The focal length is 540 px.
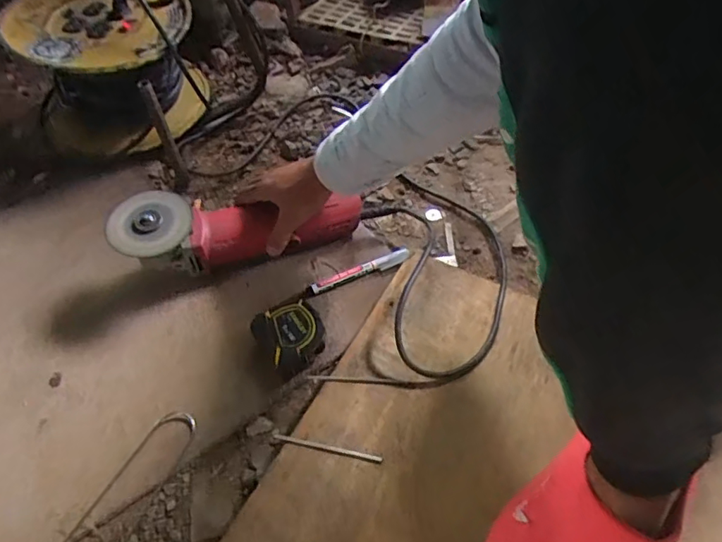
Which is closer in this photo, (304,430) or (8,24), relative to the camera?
(304,430)

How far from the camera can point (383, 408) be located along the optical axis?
1.799 ft

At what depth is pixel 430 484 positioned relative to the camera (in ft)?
1.65

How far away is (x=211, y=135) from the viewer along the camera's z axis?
2.831 feet

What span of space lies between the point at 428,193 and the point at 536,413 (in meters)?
0.36

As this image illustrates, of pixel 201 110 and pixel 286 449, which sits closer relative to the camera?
pixel 286 449

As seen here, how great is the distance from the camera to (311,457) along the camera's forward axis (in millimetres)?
516

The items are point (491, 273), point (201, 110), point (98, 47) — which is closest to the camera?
point (491, 273)

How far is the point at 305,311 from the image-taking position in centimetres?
60.5

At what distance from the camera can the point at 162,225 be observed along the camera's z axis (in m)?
0.61

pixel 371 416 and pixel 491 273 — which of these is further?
pixel 491 273

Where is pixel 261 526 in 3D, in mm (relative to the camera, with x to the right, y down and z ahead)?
(-86, 221, 470)

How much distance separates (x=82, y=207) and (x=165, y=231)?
0.23 m

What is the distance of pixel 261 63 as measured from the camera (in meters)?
0.96

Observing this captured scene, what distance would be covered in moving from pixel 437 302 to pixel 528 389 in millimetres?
140

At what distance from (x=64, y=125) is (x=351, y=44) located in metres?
0.50

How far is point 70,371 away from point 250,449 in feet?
0.74

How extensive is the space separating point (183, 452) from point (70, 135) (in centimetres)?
47.3

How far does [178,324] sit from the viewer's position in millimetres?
647

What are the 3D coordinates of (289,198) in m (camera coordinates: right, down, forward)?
(-0.083, -0.084, 0.633)

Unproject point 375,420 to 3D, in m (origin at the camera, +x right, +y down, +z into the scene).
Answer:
(0.014, 0.150, 0.542)

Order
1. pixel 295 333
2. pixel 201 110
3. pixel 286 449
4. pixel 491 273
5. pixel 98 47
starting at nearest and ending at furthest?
pixel 286 449, pixel 295 333, pixel 491 273, pixel 98 47, pixel 201 110

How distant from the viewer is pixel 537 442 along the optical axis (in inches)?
20.63
